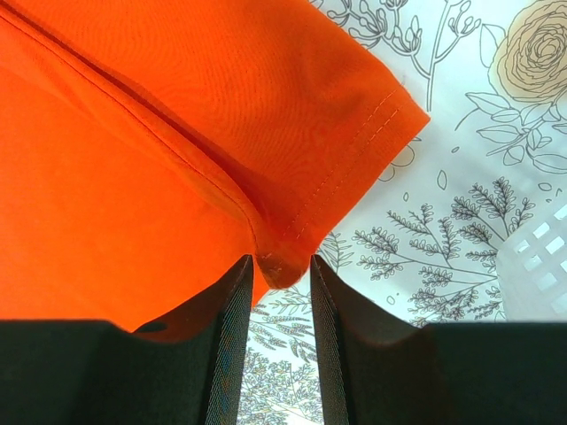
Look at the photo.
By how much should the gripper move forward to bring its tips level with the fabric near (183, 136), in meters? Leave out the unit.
0.04
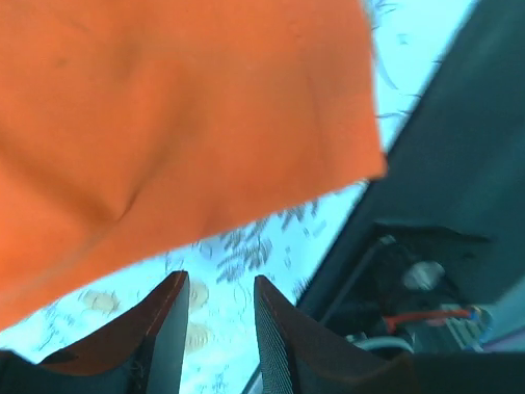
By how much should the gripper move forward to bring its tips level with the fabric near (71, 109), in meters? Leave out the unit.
0.03
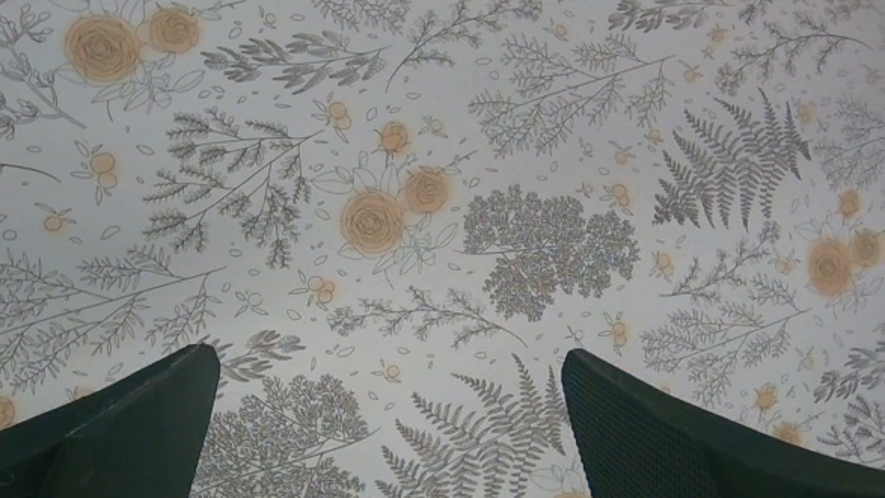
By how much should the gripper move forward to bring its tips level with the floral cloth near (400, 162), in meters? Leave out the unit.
0.22
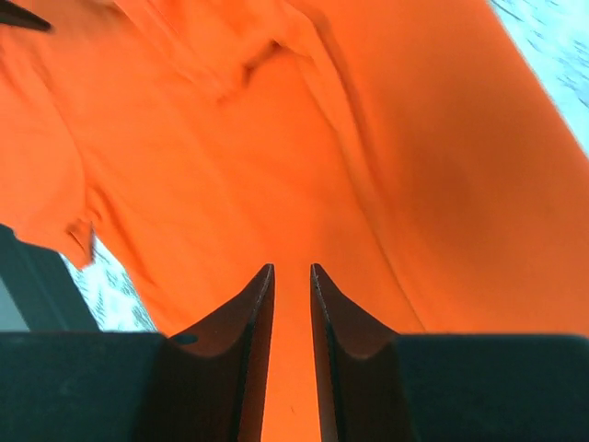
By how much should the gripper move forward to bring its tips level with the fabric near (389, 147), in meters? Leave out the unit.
0.08
